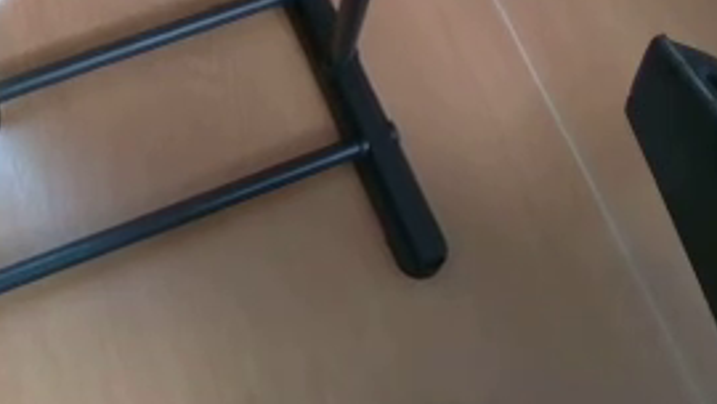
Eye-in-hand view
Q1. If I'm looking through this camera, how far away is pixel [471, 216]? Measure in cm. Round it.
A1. ~79 cm

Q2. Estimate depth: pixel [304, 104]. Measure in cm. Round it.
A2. ~80 cm

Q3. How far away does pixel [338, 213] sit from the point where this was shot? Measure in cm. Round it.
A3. ~78 cm

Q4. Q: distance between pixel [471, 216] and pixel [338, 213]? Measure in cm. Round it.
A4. ~12 cm

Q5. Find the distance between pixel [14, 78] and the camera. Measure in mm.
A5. ~751 mm

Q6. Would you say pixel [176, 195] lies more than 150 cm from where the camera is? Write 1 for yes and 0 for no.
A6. 0

